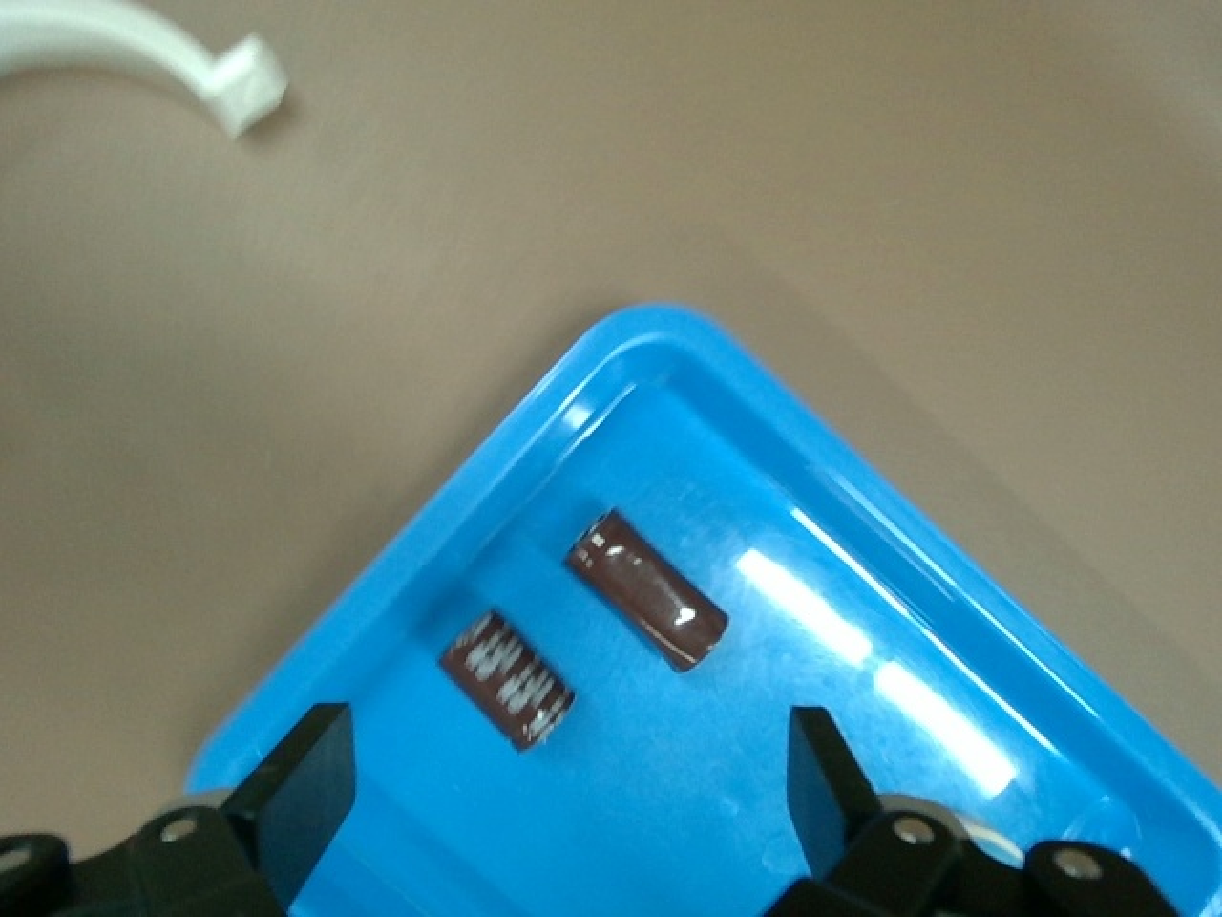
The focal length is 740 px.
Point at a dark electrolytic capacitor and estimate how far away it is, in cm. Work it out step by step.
Pixel: (613, 558)
Endpoints: (586, 532), (709, 649)
Size in pixels = sqrt((709 - 586)^2 + (649 - 532)^2) = 170 px
Real size: about 6.1 cm
Distance = focal length * real size / size in pixels = 740 * 6.1 / 170 = 26.6 cm
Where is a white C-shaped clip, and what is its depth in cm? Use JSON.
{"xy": [239, 85], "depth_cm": 27.1}
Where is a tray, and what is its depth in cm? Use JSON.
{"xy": [646, 810], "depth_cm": 29.0}
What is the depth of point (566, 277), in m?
0.30
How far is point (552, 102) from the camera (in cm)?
30.1
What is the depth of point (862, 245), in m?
0.31
